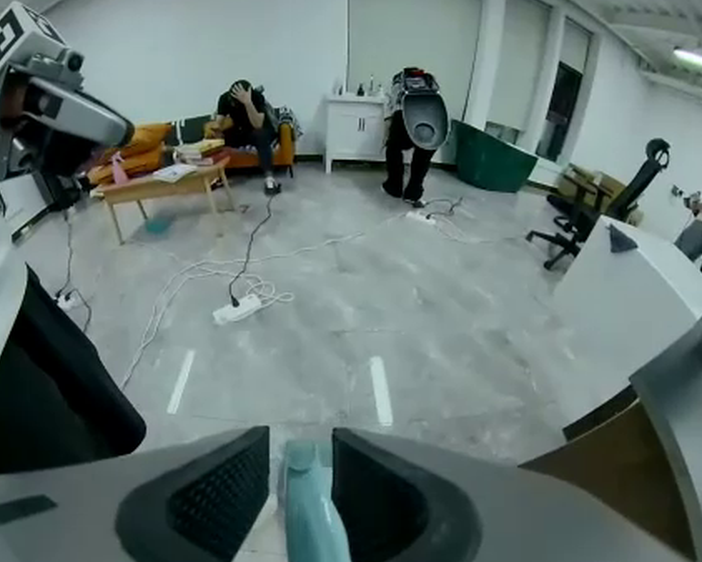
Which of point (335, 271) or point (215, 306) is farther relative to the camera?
point (335, 271)

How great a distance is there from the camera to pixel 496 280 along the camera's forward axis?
1474 millimetres

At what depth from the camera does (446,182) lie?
9.109ft

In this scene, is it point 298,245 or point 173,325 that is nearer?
point 173,325

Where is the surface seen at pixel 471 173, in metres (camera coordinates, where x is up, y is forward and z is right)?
(1.244, 2.784, 1.418)

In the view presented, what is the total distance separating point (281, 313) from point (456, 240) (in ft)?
4.350

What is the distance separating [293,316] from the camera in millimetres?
1086

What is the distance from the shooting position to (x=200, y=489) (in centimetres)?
5.3

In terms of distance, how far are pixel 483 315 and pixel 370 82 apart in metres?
2.629

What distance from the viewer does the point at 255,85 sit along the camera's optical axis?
2218 mm

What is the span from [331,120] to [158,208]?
1.847m

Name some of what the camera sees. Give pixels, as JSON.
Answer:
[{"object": "pale teal handle", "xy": [310, 551]}]

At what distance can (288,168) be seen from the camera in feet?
8.399

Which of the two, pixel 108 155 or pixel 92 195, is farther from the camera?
pixel 92 195

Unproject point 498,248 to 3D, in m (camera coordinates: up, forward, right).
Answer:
(0.246, 1.765, 1.076)

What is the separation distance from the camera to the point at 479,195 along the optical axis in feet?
8.570

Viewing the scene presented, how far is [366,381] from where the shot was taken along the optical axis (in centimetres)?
89.5

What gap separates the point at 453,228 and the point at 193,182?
182.2cm
